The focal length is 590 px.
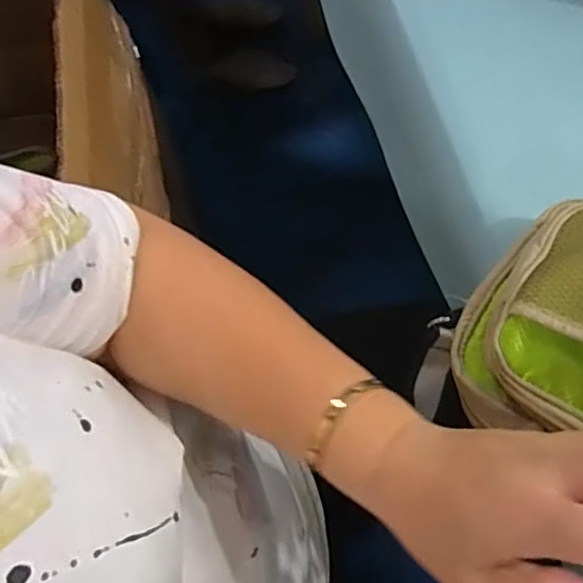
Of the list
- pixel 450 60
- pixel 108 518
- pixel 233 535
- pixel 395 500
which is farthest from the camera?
pixel 450 60

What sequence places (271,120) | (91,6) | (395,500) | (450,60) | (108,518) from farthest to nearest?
1. (271,120)
2. (91,6)
3. (450,60)
4. (395,500)
5. (108,518)

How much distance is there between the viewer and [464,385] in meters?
0.335

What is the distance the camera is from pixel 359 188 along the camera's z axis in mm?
1338

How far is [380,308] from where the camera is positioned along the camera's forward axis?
134.4cm

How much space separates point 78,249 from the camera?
0.299 meters

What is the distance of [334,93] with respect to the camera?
1287 millimetres

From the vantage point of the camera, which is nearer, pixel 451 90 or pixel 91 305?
pixel 91 305

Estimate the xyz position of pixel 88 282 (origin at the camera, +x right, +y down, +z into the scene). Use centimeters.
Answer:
(-9.4, -0.5, 30.2)

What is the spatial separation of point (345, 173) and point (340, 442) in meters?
1.104

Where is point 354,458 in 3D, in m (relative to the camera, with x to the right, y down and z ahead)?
(0.033, 0.082, 0.293)

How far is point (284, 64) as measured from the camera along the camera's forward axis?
1.273 metres

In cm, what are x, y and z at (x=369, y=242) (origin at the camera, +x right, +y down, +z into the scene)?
(18.9, -11.6, 134.9)

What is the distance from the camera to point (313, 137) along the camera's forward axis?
1.319 metres

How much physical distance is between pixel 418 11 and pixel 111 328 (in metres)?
0.385

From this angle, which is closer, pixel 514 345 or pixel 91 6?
pixel 514 345

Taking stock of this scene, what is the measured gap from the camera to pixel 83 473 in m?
0.233

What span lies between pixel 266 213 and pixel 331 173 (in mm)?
174

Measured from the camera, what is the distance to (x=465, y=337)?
0.349 metres

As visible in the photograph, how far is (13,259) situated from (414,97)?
0.399m

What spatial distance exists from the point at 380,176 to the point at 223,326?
41.84 inches

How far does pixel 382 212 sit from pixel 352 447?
1087 mm

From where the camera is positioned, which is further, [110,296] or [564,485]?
[110,296]
